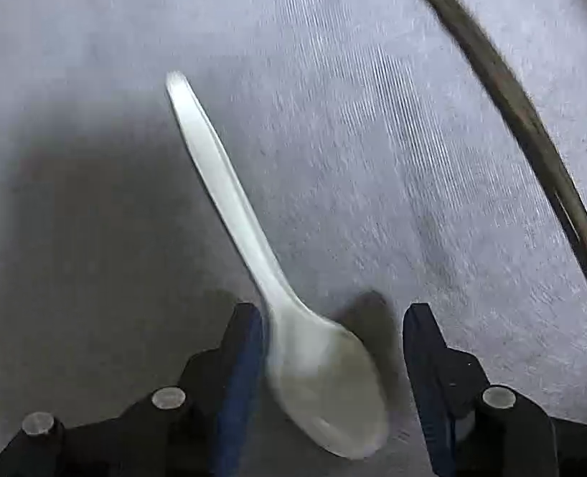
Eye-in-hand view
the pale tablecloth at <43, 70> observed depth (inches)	7.4
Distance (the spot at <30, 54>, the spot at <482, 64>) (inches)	9.5
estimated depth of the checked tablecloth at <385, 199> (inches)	Not in frame.
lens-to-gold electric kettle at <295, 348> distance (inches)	Not visible.
